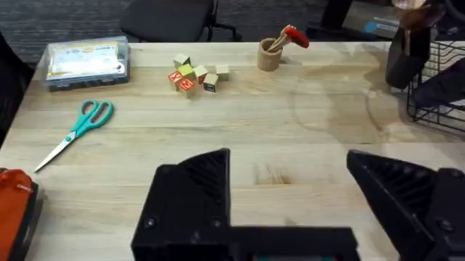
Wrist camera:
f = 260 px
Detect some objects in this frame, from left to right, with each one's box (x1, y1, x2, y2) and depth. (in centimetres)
orange and black case: [0, 168, 43, 261], 47.6 cm
teal scissors: [34, 99, 113, 173], 62.2 cm
clear plastic case: [41, 36, 130, 91], 64.6 cm
black office chair: [120, 0, 241, 42], 130.0 cm
wooden letter block: [168, 71, 182, 91], 63.4 cm
wooden letter block: [173, 54, 190, 69], 66.1 cm
wooden letter block: [178, 64, 195, 80], 64.3 cm
wooden letter block: [179, 78, 195, 98], 62.1 cm
wooden letter block: [193, 65, 208, 84], 64.2 cm
wooden letter block: [203, 73, 219, 92], 62.8 cm
wooden letter block: [216, 65, 230, 81], 64.3 cm
small wooden cup: [257, 38, 283, 72], 65.4 cm
black wire basket: [407, 42, 465, 134], 61.2 cm

